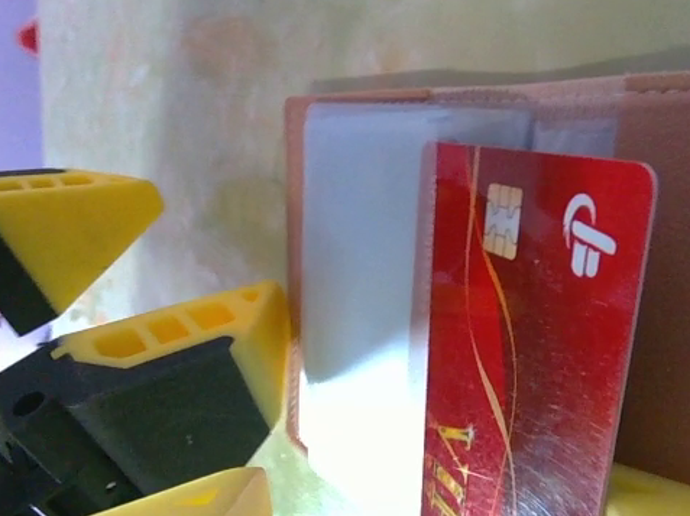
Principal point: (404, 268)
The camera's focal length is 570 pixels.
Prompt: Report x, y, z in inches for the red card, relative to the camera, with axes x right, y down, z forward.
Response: (0.8, 0.6, 3.2)

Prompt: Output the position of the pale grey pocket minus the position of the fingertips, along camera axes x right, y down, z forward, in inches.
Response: (-0.5, -1.6, 1.4)

